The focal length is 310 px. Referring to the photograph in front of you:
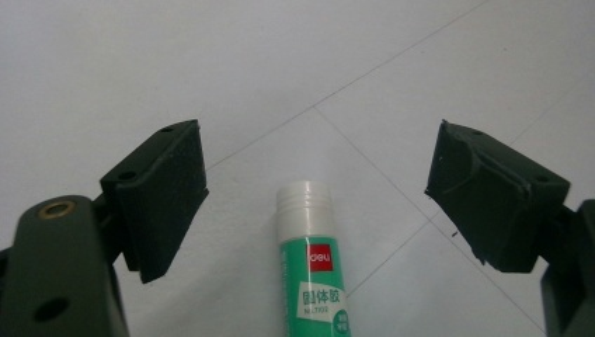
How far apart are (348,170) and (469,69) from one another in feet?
0.396

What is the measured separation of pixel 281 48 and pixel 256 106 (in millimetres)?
54

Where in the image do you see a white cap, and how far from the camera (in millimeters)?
[305,212], 125 millimeters

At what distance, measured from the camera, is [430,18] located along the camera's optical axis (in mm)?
232

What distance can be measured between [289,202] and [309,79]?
0.099 m

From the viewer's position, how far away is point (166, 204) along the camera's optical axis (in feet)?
0.264

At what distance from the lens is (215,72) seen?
0.196 metres

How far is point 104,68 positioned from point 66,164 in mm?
72

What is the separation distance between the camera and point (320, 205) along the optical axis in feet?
0.418

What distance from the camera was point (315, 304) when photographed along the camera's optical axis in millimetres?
109

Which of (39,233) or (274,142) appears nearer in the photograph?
(39,233)

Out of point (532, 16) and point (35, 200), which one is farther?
point (532, 16)

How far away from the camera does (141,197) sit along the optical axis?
0.230ft

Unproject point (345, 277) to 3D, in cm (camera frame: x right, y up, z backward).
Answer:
(2.2, -4.9, -13.7)

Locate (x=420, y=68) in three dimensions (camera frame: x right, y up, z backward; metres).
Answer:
(0.083, 0.068, -0.205)

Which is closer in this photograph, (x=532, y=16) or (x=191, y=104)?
(x=191, y=104)

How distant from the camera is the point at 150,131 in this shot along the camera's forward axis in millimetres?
171

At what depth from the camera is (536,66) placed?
0.692 ft
